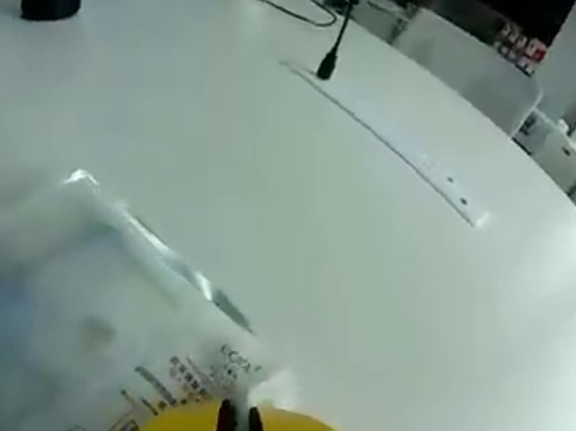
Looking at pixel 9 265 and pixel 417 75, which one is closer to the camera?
pixel 9 265

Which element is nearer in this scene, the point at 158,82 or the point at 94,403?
the point at 94,403

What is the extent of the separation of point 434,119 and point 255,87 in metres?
0.31

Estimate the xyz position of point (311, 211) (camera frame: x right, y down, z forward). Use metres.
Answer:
(0.016, -0.003, 0.237)

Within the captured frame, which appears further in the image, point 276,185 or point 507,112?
point 507,112

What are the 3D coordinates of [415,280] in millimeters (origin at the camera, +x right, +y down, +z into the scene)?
(86, 43, 228)

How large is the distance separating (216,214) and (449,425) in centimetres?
17.9

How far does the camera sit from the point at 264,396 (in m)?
0.14

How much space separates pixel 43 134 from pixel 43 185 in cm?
5.1

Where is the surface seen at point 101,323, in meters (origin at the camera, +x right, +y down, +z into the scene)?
(-0.074, 0.043, 0.125)

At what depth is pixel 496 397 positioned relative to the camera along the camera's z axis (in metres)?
0.18

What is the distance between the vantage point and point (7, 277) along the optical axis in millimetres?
118

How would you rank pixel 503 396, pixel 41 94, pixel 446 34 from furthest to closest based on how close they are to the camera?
pixel 446 34 → pixel 41 94 → pixel 503 396

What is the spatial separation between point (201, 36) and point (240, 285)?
360 millimetres

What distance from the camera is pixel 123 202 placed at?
0.18 metres

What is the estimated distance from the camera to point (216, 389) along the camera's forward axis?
0.13 m

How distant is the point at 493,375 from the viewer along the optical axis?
0.638 ft

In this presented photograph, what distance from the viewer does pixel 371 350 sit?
0.18 m

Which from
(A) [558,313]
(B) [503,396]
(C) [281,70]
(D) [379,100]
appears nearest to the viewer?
(B) [503,396]

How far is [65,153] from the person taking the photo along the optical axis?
189 millimetres

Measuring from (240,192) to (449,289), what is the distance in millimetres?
161

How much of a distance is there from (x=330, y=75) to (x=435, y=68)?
665mm

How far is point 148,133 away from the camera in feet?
0.76
